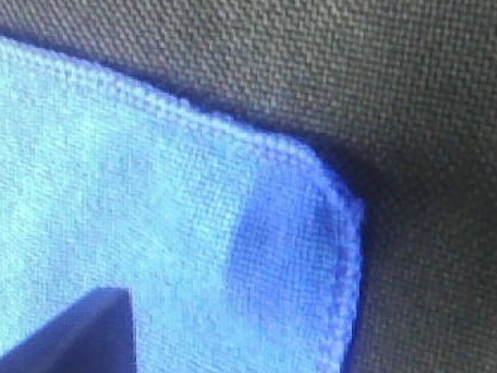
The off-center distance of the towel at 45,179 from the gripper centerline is 6.5 centimeters left.
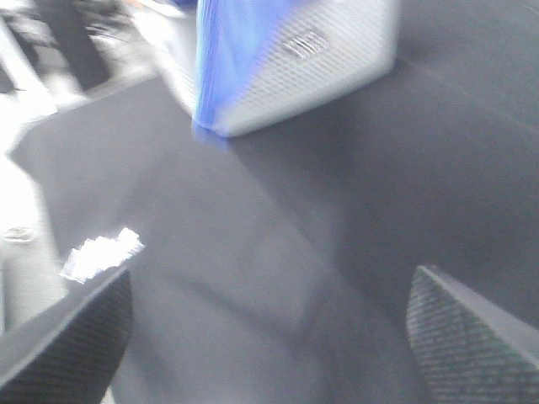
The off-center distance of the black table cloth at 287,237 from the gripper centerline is 2.4 centimeters right.
